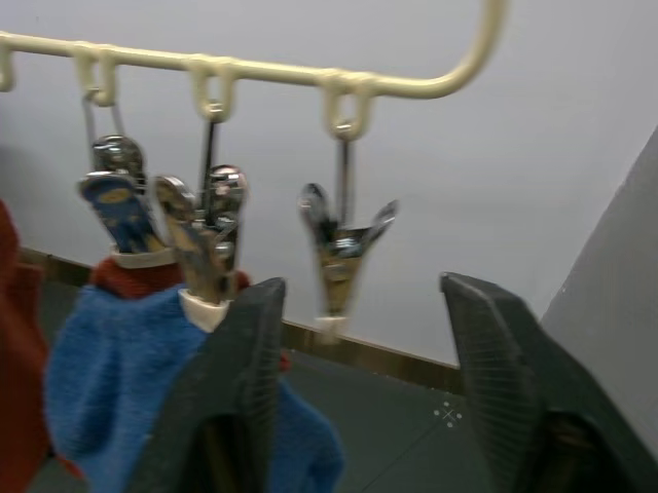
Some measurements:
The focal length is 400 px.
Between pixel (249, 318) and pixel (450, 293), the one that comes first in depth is pixel (249, 318).
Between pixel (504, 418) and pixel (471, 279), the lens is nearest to pixel (504, 418).
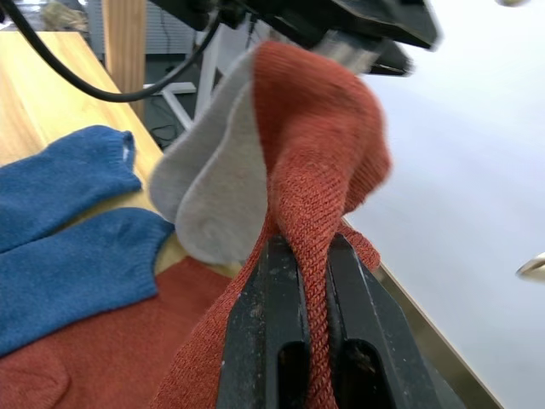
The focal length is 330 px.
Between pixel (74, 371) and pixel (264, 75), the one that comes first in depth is pixel (264, 75).
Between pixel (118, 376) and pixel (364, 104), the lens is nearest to pixel (364, 104).
